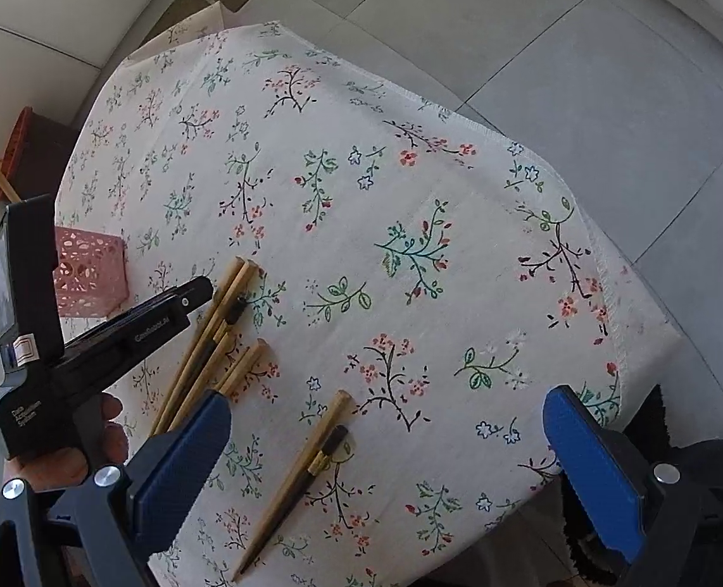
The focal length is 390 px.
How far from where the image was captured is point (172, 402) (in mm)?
298

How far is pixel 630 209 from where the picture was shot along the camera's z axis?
37.5 cm

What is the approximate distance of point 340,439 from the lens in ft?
0.753

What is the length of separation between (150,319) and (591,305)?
8.67 inches

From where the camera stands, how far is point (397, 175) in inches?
8.58

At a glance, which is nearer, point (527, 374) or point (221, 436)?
point (221, 436)

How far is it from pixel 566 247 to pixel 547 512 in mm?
405

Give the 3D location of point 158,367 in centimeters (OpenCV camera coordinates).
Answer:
(-18.6, 6.8, 31.8)

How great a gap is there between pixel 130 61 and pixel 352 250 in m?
0.457

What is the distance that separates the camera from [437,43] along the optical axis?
48.7 cm

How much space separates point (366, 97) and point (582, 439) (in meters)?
0.249

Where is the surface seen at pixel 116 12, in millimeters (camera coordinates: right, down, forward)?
(-725, -790, 728)

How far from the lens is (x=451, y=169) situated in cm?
20.9

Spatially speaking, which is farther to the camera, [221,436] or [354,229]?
[354,229]

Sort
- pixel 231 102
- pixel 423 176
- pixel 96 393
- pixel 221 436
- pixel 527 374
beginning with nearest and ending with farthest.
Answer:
pixel 221 436, pixel 96 393, pixel 527 374, pixel 423 176, pixel 231 102

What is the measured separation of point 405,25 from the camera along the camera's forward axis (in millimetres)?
510

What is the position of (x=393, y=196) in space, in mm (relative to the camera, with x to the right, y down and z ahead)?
(18, -56, 219)

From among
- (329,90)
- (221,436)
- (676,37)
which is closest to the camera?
(221,436)

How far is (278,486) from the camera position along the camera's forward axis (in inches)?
9.98

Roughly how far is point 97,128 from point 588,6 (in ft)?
2.339

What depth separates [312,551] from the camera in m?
0.240

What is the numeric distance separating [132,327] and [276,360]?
0.107 m

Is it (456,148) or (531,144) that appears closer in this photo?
(456,148)
